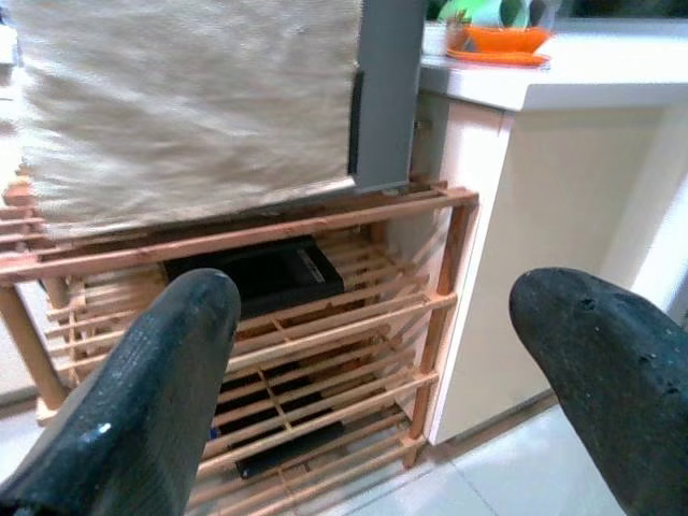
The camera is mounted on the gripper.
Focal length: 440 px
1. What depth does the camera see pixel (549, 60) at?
85.1 cm.
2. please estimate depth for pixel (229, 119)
43.7 cm.
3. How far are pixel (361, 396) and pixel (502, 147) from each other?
50.8 cm.
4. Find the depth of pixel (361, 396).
82.4 cm.
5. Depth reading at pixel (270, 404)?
75.0 cm.
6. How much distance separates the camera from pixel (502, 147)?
61.1 cm.
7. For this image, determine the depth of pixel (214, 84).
41.7 cm.
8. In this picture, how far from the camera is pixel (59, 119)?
38.3 cm.
